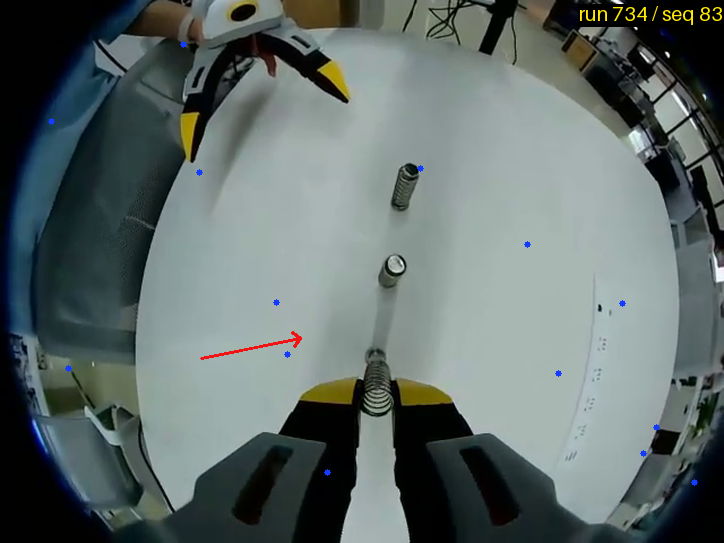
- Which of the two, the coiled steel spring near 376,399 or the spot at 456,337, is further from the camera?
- The spot at 456,337.
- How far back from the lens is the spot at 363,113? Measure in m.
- 0.234 metres.
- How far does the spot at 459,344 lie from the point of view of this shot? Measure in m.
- 0.195 metres.
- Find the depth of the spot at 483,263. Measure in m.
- 0.208 metres.
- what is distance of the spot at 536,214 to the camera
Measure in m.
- 0.222 metres.
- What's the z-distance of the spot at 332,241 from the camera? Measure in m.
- 0.206 metres.
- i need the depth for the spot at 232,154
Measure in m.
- 0.220 metres.
